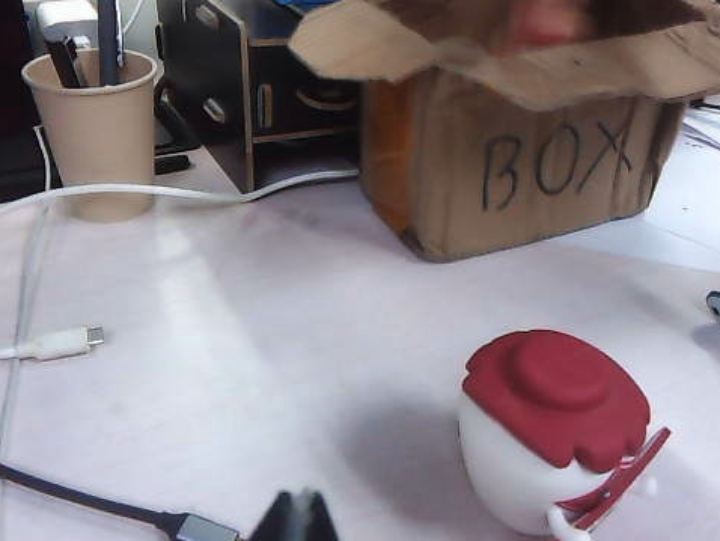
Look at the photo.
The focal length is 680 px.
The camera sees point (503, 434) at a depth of 0.236 metres.
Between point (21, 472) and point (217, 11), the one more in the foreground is point (21, 472).
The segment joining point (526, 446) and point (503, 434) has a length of 0.009 metres.
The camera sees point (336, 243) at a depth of 0.434 metres.
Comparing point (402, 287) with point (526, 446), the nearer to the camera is point (526, 446).
